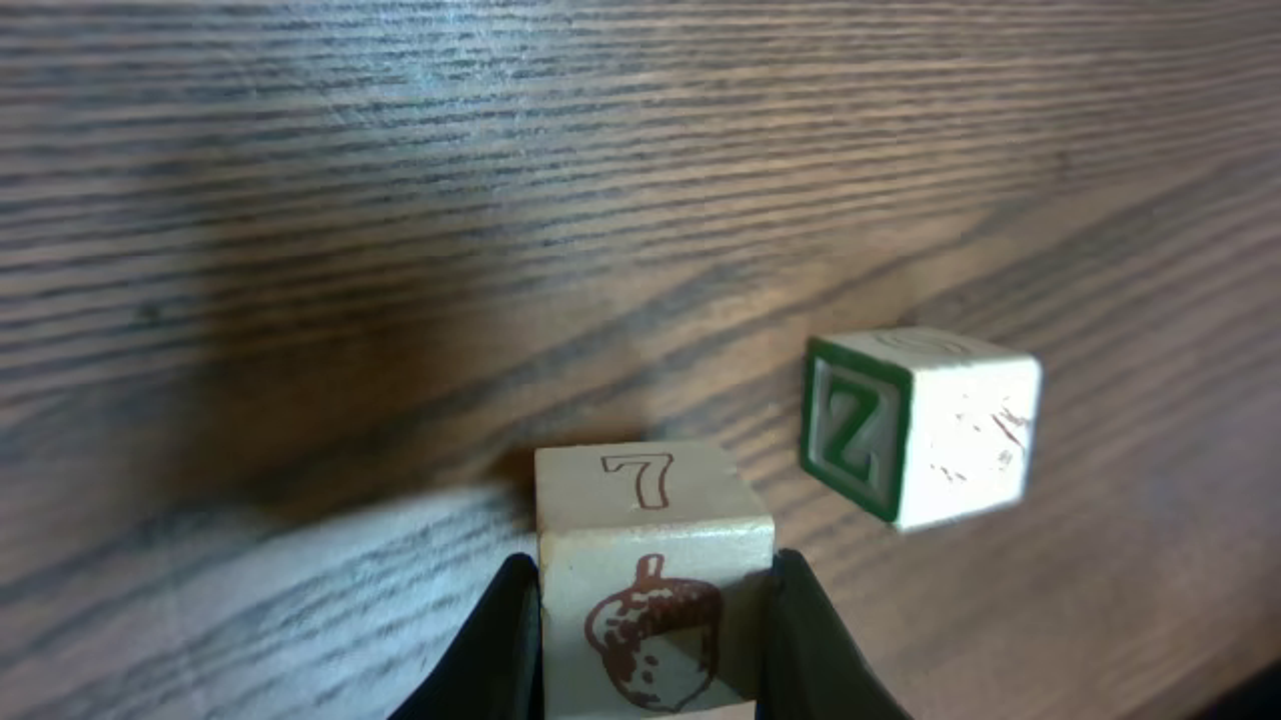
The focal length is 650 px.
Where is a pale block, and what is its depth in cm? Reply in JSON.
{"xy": [655, 527], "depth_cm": 8.3}
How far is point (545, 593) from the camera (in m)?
0.081
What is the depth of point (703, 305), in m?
0.124
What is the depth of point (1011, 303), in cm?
15.5
